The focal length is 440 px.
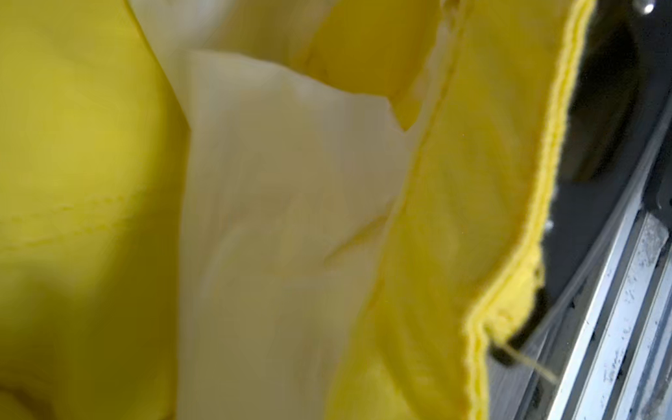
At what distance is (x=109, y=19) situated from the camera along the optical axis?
0.543 ft

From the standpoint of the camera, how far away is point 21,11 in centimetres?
14.9

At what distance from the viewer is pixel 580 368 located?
250 millimetres

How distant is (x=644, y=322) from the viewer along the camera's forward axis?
0.262 meters

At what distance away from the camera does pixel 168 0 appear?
0.169 metres

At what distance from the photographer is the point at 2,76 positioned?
14.1 centimetres

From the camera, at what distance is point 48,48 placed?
0.150m
